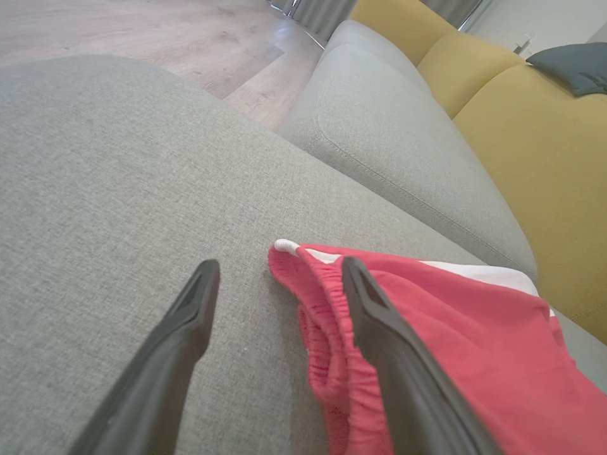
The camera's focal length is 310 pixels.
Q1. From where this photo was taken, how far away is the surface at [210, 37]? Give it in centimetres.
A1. ~155.1 cm.

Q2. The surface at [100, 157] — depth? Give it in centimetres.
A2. ~17.9 cm.

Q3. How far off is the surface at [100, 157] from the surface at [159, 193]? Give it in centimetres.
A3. ~4.3 cm.

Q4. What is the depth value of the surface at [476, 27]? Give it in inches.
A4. ~106.1 in.

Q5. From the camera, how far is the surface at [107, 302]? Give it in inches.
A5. ~4.9 in.

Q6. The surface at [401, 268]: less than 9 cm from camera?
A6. Nope.

